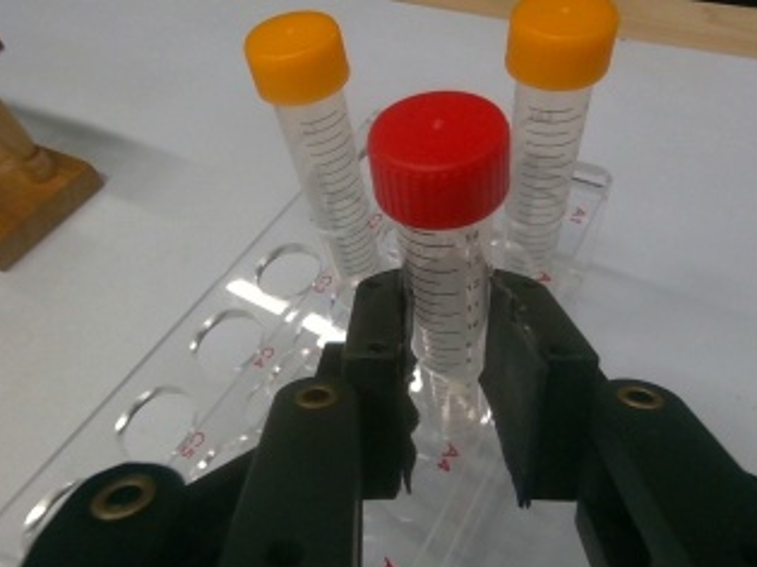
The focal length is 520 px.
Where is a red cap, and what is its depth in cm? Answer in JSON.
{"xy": [440, 133], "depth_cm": 6.2}
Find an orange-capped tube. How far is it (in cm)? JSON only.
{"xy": [561, 39], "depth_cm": 9.7}
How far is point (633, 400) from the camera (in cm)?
7.0
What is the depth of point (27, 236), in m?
0.253
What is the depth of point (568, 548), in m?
0.152
